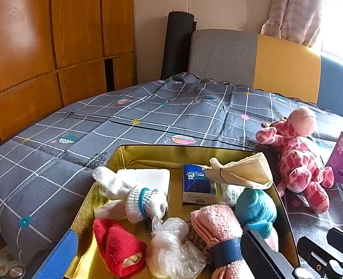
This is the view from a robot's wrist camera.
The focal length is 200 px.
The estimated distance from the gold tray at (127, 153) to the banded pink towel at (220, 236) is 25 cm.
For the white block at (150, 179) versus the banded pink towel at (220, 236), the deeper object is the white block.
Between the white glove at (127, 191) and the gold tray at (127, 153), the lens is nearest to the white glove.
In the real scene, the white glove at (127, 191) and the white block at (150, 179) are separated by 6 cm, point to point.
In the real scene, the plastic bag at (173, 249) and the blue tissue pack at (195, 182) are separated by 13 cm, point to point.
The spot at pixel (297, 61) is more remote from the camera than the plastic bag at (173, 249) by 64 cm.
